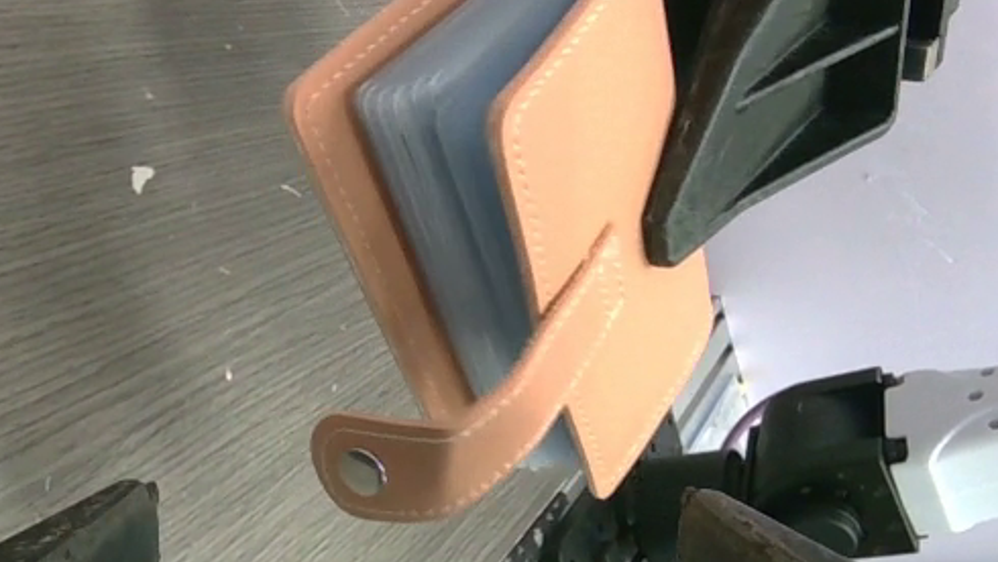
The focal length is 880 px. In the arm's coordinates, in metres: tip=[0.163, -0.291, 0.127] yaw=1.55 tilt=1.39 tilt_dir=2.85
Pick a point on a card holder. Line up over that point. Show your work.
Card holder: pixel (607, 339)
Where the gripper would land: (362, 515)
Offset right in the picture: about 0.030 m
Offset up in the picture: about 0.037 m
Picture right, in the arm's axes = (cos(yaw), sin(yaw)) = (cos(1.55), sin(1.55)) = (0.021, 1.000)
Picture up, in the arm's axes = (-sin(yaw), cos(yaw)) = (-1.000, 0.021)
Move = offset right * picture right + offset up * picture up = 0.030 * (0.021, 1.000) + 0.037 * (-1.000, 0.021) = (-0.036, 0.031) m
Target = tip + move = (0.163, -0.291) + (-0.036, 0.031) = (0.127, -0.260) m
Distance to move = sqrt((-0.036)^2 + 0.031^2) = 0.048 m
Lined up before moving (within 0.02 m)? 0.048 >= 0.02, so no
